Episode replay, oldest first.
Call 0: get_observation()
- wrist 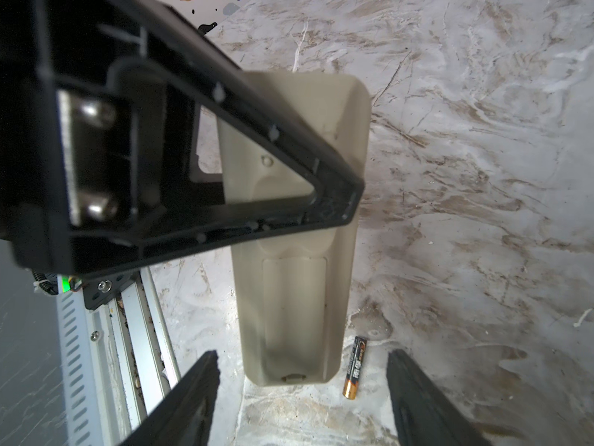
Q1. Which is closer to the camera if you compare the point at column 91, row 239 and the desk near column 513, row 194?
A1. The point at column 91, row 239.

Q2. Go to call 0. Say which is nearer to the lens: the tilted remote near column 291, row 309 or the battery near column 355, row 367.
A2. The tilted remote.

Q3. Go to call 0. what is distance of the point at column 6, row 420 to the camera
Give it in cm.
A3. About 29 centimeters.

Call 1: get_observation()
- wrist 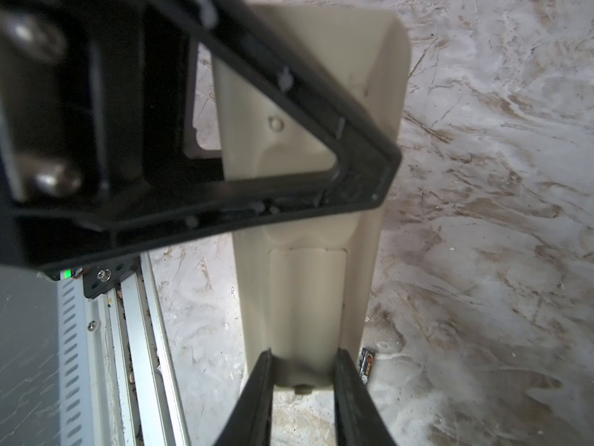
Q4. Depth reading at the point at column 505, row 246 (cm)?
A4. About 19 centimeters.

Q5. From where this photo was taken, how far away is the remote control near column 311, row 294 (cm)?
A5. About 8 centimeters.

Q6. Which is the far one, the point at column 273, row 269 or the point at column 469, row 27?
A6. The point at column 469, row 27.

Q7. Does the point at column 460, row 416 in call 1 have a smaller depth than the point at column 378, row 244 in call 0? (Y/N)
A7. Y.

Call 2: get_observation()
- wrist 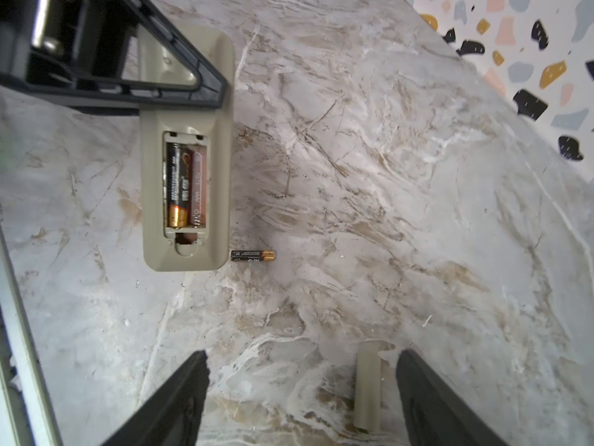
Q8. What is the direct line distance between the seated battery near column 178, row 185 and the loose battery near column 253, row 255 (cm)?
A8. About 12 centimeters.

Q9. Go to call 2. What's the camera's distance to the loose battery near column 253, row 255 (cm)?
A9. About 25 centimeters.

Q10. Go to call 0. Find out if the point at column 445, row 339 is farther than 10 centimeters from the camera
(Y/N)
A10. Y.

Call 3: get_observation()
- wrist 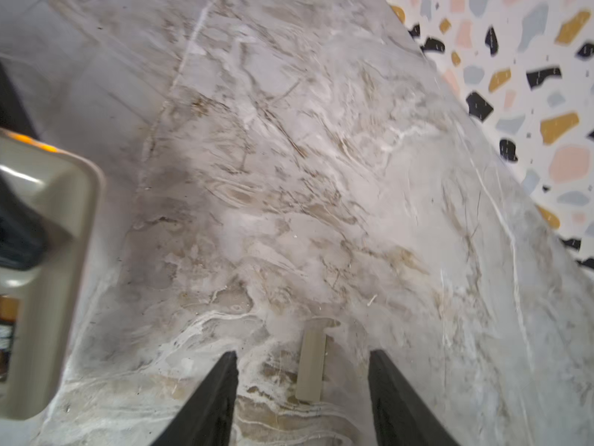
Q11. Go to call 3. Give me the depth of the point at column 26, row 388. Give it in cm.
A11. About 12 centimeters.

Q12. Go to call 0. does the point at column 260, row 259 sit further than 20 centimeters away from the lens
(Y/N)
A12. N.

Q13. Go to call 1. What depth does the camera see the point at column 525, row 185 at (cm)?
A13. About 20 centimeters.

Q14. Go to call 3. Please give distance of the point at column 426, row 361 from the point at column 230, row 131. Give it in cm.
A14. About 34 centimeters.

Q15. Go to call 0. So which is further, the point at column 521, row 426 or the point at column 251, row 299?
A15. The point at column 521, row 426.

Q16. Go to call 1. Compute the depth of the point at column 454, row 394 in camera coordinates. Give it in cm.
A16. About 17 centimeters.

